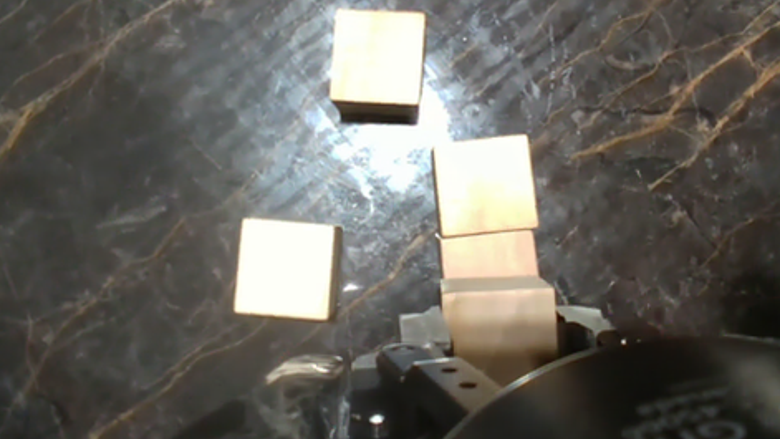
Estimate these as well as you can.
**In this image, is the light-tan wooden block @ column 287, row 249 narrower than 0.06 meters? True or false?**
True

